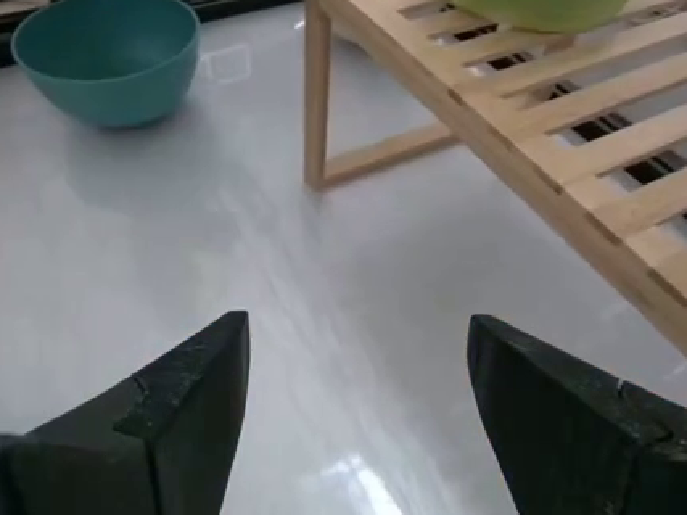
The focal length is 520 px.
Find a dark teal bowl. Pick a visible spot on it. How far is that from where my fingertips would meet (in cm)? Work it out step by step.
Where the fingertips would meet: pixel (362, 334), depth ≈ 10.9 cm
Dark teal bowl: pixel (105, 47), depth ≈ 50.3 cm
Forward = object depth - fingertip depth = 50.3 - 10.9 = 39.4 cm
Right of the fingertips ≈ -21.2 cm
Down from the fingertips ≈ -21.1 cm
Total distance = sqrt(forward^2 + right^2 + down^2) = sqrt(39.4^2 + (-21.2)^2 + (-21.1)^2) = 49.5 cm
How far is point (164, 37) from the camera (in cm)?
49.8
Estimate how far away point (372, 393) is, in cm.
32.9
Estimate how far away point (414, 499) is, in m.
0.288
